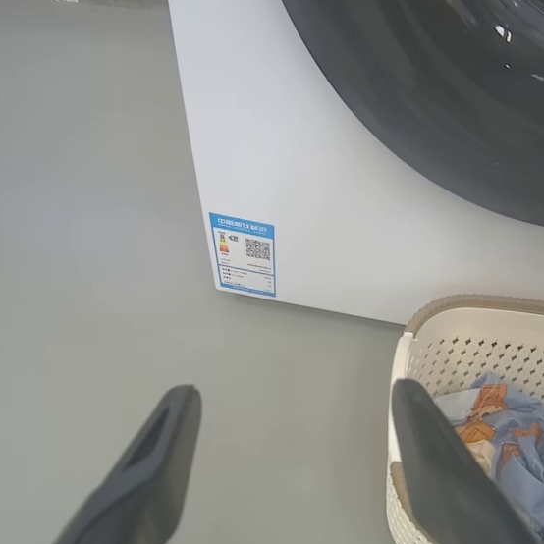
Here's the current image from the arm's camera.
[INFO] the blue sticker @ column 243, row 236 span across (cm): 6
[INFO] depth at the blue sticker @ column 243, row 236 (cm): 47
